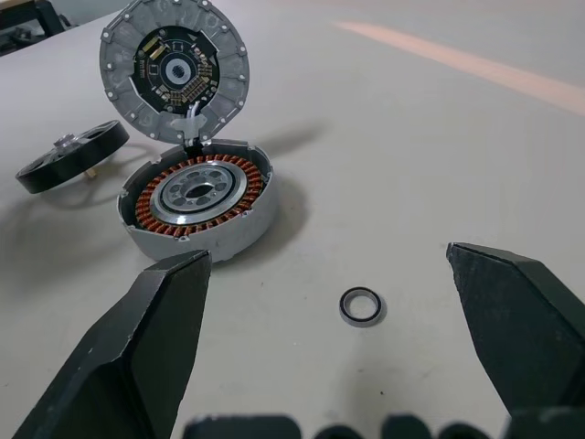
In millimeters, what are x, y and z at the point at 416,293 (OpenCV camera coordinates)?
(63, 36, 173)

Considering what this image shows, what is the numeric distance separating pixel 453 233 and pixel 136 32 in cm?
21.8

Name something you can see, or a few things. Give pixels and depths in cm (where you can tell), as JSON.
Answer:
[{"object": "lid", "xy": [175, 69], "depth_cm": 23.1}, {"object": "motor housing", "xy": [196, 206], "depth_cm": 20.4}, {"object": "small metal ring", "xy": [361, 306]}]

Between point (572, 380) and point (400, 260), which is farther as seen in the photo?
point (400, 260)

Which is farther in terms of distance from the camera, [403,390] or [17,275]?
[17,275]

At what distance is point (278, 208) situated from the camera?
232mm

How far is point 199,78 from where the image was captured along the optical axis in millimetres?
237

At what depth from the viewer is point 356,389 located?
144 millimetres

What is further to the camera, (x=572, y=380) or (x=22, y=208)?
(x=22, y=208)

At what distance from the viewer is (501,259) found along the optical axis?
3.14 inches

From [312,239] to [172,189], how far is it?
90 mm

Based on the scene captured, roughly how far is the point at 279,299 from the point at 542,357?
0.13m

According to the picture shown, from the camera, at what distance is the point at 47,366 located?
17.7 centimetres

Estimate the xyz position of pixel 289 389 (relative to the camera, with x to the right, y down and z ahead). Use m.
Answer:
(0.001, 0.071, 0.148)

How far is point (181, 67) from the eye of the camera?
0.760 feet

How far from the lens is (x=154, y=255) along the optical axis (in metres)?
0.20

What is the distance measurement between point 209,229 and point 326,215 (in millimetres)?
76

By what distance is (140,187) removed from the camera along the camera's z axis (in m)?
0.23
